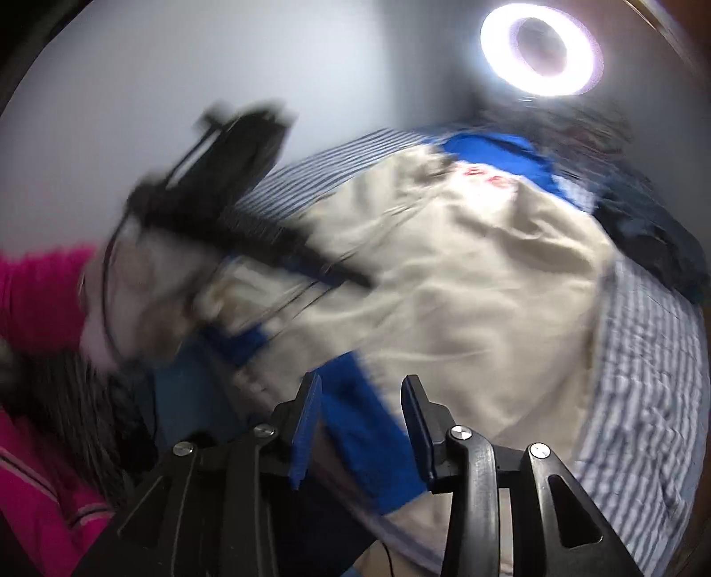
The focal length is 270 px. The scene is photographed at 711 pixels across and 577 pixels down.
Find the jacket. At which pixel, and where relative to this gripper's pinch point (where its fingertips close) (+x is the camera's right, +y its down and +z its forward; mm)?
(467, 284), offset (115, -56, 137)

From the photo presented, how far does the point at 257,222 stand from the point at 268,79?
59.0 centimetres

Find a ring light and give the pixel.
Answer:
[540,51]

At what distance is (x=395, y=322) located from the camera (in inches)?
9.93

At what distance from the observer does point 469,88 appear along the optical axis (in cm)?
90.1

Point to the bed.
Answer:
(645,355)

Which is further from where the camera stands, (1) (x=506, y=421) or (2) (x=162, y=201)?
(1) (x=506, y=421)

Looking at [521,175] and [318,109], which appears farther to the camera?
[318,109]

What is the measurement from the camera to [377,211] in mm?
370

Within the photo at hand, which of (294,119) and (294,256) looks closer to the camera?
(294,256)

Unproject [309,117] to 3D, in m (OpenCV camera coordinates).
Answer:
(-0.118, -0.487, 0.584)

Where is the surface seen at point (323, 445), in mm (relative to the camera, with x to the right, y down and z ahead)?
(-25, 112, 193)

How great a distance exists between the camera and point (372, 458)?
0.170 m

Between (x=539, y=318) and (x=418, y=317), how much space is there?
126 mm

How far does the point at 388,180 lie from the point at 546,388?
14.41 inches

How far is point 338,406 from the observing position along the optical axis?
195 millimetres

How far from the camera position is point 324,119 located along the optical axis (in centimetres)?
61.7

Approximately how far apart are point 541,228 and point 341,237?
265mm

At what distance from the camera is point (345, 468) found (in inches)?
7.14

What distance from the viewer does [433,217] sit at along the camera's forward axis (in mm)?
349

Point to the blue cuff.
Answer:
(369,440)
